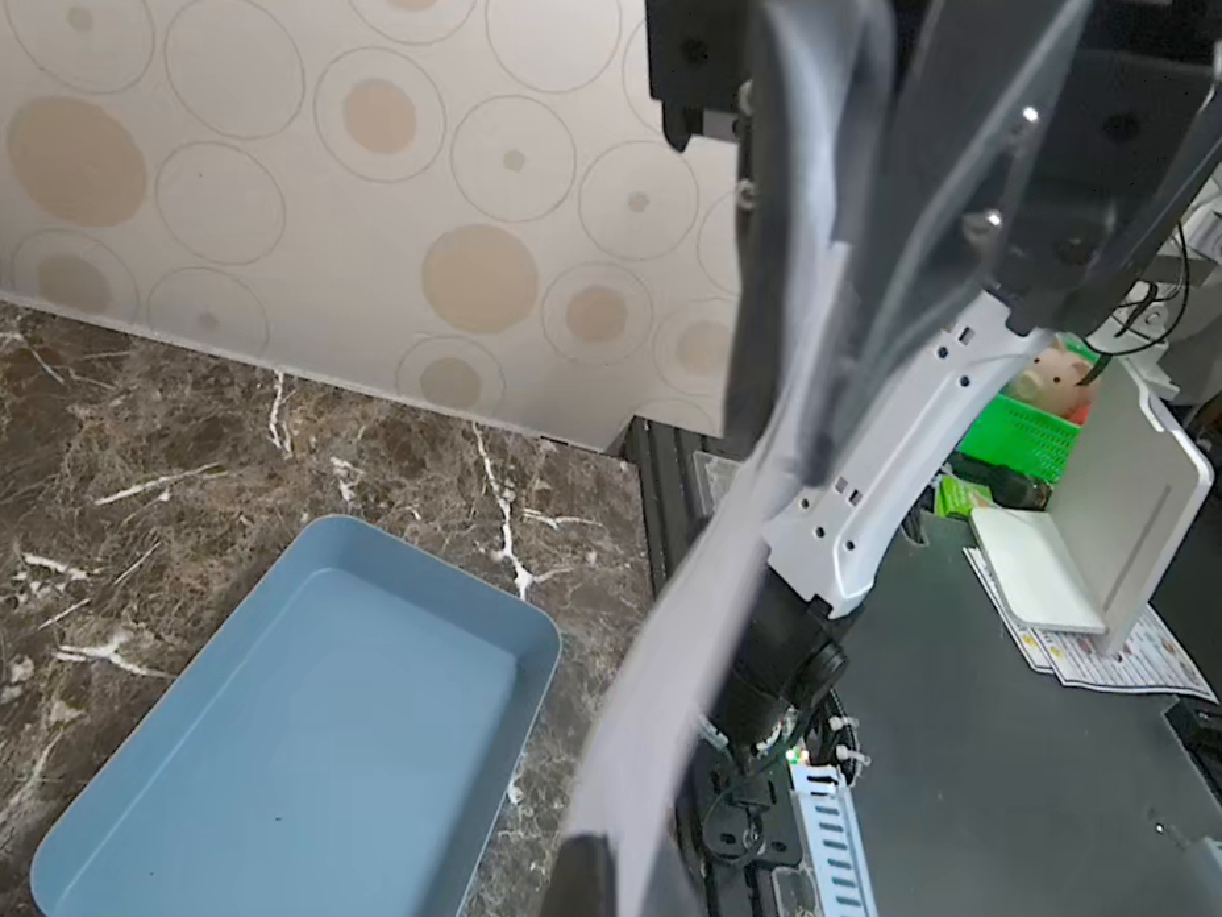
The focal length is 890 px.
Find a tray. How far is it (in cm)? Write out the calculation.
Pixel: (260, 855)
Edge pixels: (155, 706), (476, 869)
Apparent span = sqrt((476 - 155)^2 + (869 - 706)^2) = 360 px
Real span: about 19.2 cm
Distance from the camera = focal length * real span / apparent span = 890 * 19.2 / 360 = 47.5 cm
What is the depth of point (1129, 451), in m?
0.805
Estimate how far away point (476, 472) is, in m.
0.737
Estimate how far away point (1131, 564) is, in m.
0.799
